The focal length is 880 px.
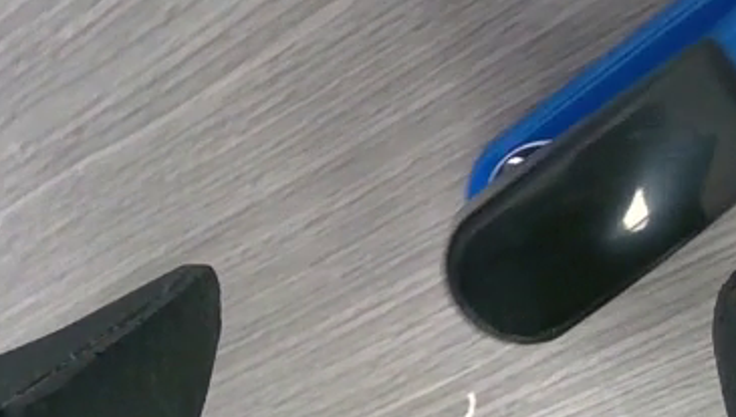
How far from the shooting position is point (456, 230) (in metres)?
0.154

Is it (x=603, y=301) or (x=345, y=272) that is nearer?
(x=603, y=301)

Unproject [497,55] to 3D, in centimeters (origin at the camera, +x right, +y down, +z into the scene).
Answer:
(3.1, -3.6, 20.3)

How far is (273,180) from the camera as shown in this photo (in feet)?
0.759

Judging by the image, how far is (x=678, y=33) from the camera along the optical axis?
0.584ft

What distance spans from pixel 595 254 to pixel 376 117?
87mm

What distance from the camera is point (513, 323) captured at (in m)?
0.153

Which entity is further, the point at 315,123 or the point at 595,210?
the point at 315,123

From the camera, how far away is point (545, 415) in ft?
0.734

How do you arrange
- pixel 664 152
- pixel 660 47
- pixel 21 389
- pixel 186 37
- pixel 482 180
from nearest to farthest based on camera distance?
1. pixel 21 389
2. pixel 664 152
3. pixel 660 47
4. pixel 482 180
5. pixel 186 37

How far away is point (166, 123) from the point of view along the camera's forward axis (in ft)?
0.777

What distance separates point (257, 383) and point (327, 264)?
0.043m

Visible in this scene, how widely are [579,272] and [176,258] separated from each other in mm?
134

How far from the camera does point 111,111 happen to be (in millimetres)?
241

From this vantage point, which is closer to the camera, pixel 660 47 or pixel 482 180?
pixel 660 47

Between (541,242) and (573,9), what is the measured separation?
7.2 centimetres

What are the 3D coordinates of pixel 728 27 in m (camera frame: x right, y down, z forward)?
(0.060, -0.030, 0.139)

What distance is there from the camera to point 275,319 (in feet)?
0.795

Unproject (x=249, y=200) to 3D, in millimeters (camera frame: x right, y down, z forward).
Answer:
(-30, -2, 235)

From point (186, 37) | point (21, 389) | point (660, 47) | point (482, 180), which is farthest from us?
point (186, 37)

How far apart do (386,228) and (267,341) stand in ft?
0.161

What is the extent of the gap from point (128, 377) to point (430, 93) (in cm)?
11.6

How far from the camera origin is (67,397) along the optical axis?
10.1cm
